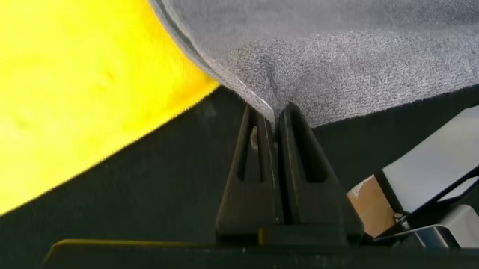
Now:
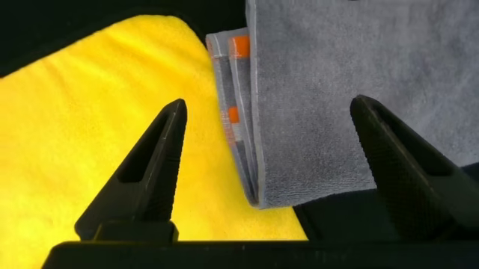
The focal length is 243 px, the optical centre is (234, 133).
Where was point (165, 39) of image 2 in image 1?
out of view
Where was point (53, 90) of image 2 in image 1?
out of view
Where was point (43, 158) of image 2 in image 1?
out of view
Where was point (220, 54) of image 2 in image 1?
out of view
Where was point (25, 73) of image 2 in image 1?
out of view
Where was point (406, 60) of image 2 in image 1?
out of view
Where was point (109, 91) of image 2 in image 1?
out of view
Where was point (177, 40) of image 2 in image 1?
out of view
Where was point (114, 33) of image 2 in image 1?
out of view
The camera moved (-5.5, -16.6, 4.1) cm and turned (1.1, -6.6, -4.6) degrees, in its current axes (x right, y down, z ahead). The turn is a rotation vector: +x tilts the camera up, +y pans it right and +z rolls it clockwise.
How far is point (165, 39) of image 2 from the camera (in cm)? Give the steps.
Match in image 1: out of view, so can't triangulate
Depth by eye ~ 19.8 cm
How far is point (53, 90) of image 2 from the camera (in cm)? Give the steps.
Match in image 1: out of view, so can't triangulate
Depth by eye ~ 19.0 cm
